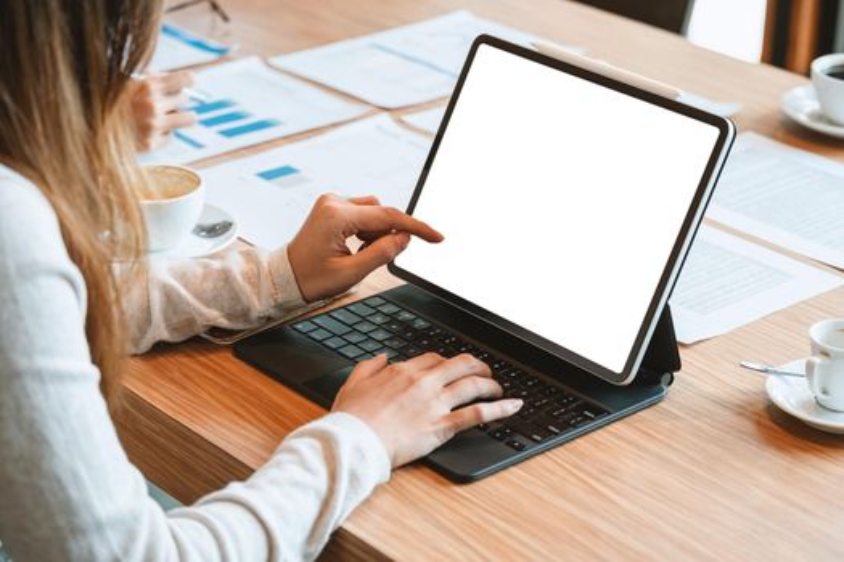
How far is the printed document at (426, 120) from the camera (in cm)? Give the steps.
Edges: (401, 119), (445, 107)
True size ≈ 4.9 cm
Size in the image = √((445 - 401)² + (119 - 107)²) = 46 px
Focal length ≈ 1940 px
Distance = focal length × true size / size in the image = 1940 × 4.9 / 46 = 206.7 cm
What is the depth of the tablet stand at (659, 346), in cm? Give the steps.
Edges: (667, 304), (637, 383)
True size ≈ 6.7 cm
Size in the image = √((667 - 637)² + (383 - 304)²) = 85 px
Distance = focal length × true size / size in the image = 1940 × 6.7 / 85 = 152.9 cm
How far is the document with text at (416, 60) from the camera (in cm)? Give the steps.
Edges: (272, 63), (530, 37)
True size ≈ 30.5 cm
Size in the image = √((530 - 272)² + (63 - 37)²) = 259 px
Distance = focal length × true size / size in the image = 1940 × 30.5 / 259 = 228.5 cm
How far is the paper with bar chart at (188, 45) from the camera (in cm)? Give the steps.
Edges: (155, 48), (229, 48)
True size ≈ 8.8 cm
Size in the image = 229 - 155 = 74 px
Distance = focal length × true size / size in the image = 1940 × 8.8 / 74 = 230.7 cm
